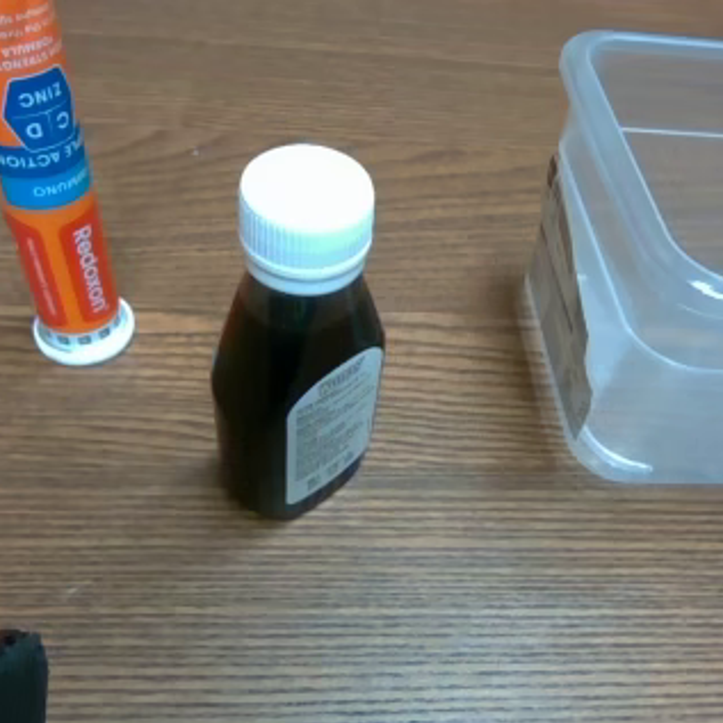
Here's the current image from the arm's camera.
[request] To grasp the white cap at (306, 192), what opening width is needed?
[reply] 2.8 centimeters.
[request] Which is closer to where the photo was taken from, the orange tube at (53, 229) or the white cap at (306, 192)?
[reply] The white cap.
